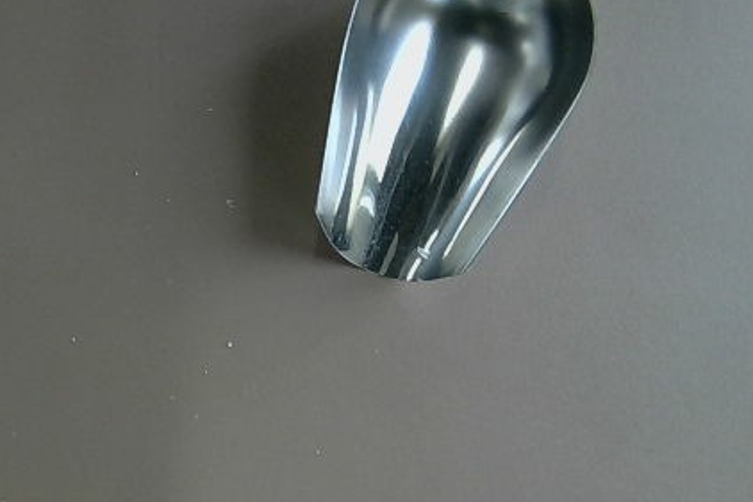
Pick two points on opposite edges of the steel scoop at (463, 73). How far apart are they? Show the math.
Actual size ~ 9.6 cm
Edge pixels: (344, 42), (574, 102)
Apparent size = sqrt((574 - 344)**2 + (102 - 42)**2) = 238 px
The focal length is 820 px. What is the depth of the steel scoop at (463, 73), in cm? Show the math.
Depth = focal length * actual size / apparent size = 820 * 9.6 / 238 = 33.1 cm
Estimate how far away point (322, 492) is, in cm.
37.2
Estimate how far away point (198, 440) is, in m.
0.37
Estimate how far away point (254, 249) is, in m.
0.37
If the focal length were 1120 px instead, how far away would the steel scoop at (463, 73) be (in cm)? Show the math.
Depth = focal length * actual size / apparent size = 1120 * 9.6 / 238 = 45.2 cm
